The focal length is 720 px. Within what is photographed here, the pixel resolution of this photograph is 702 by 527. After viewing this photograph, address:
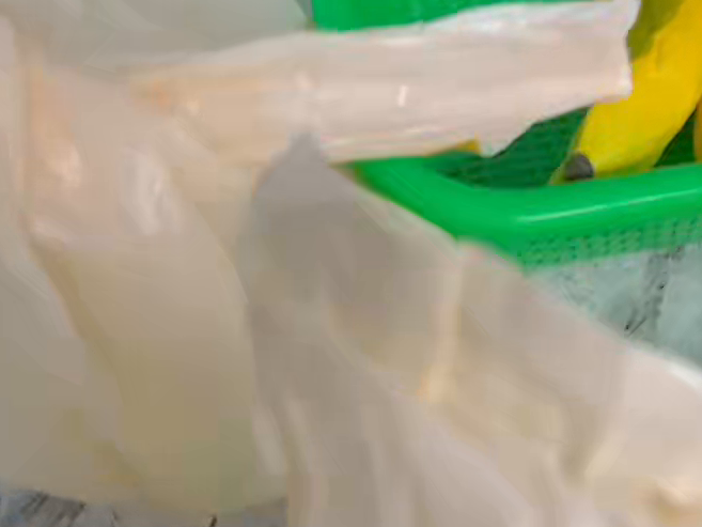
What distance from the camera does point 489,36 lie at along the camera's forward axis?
0.148 metres

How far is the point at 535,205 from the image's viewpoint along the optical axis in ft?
0.743

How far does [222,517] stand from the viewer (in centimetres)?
27.3

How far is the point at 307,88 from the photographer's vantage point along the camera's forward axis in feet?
0.460

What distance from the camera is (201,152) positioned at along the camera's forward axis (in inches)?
5.39

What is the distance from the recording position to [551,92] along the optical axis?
151mm

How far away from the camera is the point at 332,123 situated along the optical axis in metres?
0.144

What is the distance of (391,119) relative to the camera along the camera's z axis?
14.7cm
